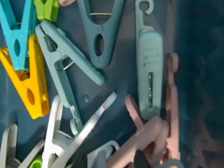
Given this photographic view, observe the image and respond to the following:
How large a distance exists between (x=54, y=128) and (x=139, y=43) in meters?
0.087

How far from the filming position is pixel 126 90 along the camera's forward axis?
12.4 cm

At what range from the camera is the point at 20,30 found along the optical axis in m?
0.115

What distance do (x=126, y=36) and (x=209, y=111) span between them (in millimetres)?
66

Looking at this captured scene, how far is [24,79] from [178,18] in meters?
0.117

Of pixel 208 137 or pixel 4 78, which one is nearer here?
pixel 208 137

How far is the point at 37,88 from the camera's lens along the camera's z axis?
0.400 ft

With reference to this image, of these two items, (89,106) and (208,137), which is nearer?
(208,137)

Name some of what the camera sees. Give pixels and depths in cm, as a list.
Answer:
- pink clothespin (125,161): 10.9 cm

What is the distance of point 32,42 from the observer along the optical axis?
0.117 metres

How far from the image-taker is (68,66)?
0.401 ft

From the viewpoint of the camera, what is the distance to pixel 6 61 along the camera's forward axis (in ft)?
0.396

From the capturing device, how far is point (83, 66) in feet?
0.379

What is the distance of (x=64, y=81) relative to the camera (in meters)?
0.123

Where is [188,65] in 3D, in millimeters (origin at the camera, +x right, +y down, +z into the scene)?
(51, -12, 111)

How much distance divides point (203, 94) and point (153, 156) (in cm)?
4.4

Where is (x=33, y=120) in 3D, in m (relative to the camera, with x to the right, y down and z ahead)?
(-0.062, 0.026, 0.137)
